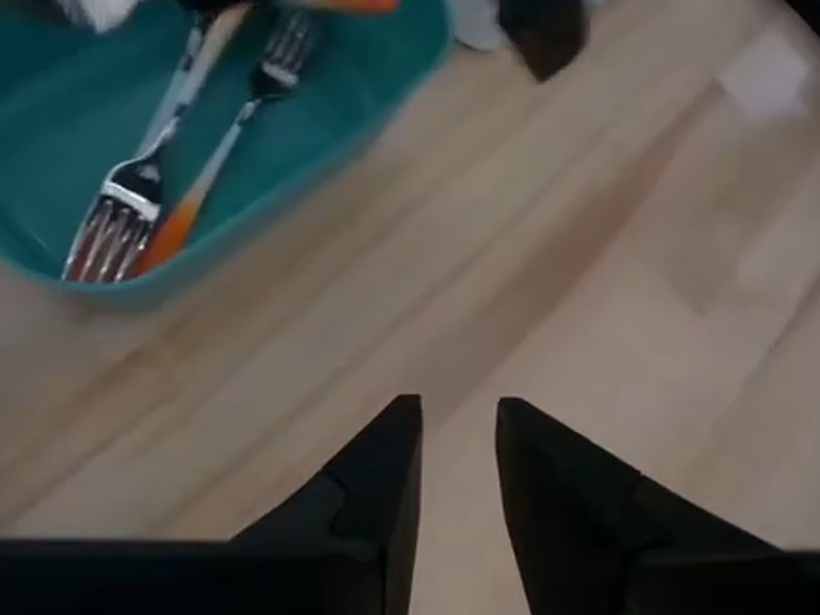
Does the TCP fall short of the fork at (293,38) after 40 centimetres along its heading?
No

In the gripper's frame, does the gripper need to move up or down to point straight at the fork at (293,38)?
Up

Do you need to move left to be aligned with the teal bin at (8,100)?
Yes

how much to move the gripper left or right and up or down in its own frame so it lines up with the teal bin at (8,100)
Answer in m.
Left 0.19 metres / up 0.06 metres

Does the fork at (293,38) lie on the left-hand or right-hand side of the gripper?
Left

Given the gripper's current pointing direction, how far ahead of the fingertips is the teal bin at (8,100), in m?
0.19 metres

